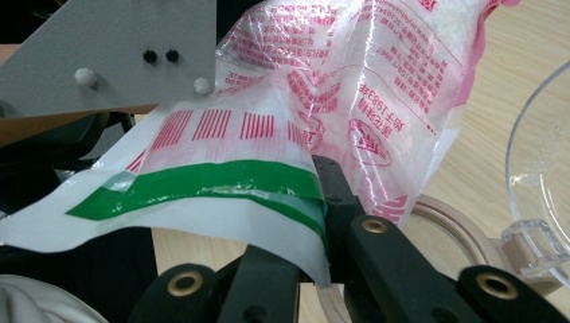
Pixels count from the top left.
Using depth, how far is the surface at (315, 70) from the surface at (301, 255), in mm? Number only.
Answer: 92
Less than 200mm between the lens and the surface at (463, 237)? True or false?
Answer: true
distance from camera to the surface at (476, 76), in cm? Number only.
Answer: 32.0
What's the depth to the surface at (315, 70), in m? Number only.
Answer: 0.133
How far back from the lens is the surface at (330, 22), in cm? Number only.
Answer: 12.9
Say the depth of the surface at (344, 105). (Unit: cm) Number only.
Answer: 11.9
